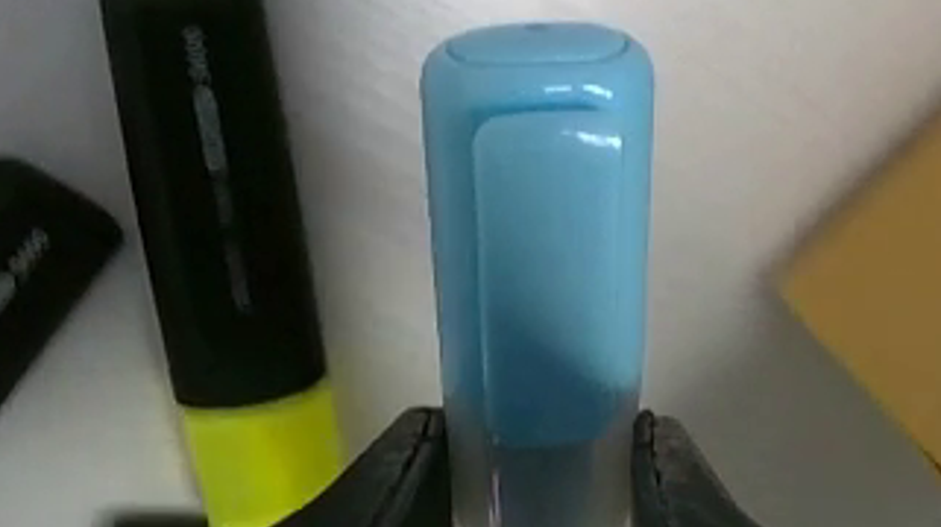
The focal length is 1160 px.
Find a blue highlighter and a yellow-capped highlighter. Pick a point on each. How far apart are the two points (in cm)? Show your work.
Blue highlighter: pixel (537, 109), depth ≈ 11.1 cm
Yellow-capped highlighter: pixel (186, 36), depth ≈ 17.3 cm
Offset across the image ≈ 6.0 cm
Depth offset = 17.3 − 11.1 = 6.2 cm
Distance = √(offset across the image² + depth offset²) = √(6.0² + 6.2²) = 8.6 cm
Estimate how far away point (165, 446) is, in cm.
22.0
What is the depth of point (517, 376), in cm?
12.6
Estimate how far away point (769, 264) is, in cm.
24.4
